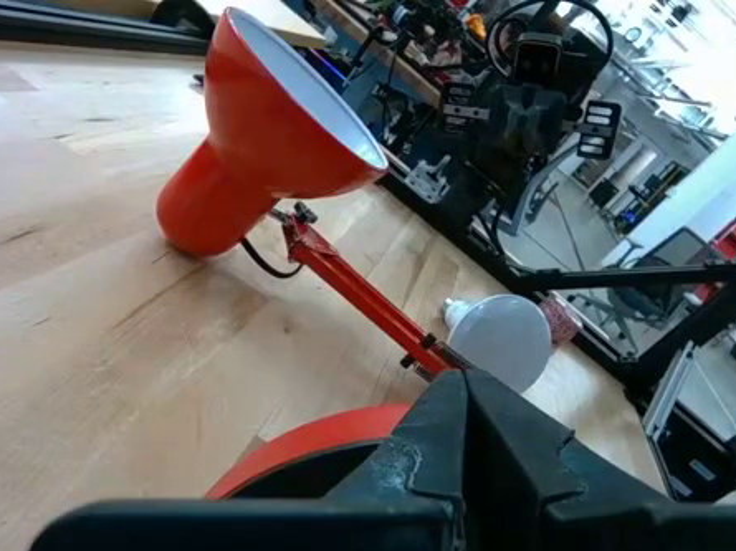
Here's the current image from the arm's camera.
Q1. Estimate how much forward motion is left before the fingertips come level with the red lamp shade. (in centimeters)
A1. 17.7

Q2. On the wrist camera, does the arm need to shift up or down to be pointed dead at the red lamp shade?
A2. up

